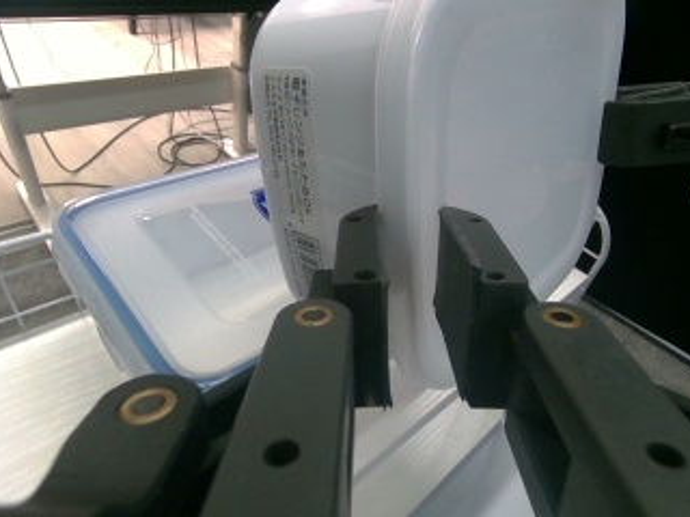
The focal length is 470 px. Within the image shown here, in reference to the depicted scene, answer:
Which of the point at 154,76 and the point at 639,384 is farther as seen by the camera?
the point at 154,76

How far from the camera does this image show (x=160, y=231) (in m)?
0.209

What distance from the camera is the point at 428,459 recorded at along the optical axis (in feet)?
1.326

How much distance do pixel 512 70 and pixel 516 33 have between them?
0.012 m

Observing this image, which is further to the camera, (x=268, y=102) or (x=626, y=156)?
(x=626, y=156)

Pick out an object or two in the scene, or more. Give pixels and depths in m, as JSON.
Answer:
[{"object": "blue-edged lid", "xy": [171, 268], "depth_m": 0.196}]

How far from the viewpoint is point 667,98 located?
0.169 meters

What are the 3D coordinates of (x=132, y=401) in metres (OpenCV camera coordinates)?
(-0.028, 0.019, 0.063)

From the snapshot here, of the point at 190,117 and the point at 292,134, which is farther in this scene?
the point at 190,117

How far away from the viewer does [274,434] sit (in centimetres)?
5.4

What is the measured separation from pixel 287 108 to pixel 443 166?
53mm

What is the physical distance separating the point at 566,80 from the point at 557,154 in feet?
0.091

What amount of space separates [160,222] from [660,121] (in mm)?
207

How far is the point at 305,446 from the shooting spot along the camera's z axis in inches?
2.07

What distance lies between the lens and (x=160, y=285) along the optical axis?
18.9 cm

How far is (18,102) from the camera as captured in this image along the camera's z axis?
4.521 ft

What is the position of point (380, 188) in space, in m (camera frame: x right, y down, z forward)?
(0.009, -0.017, 0.114)

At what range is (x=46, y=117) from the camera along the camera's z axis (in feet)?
4.706
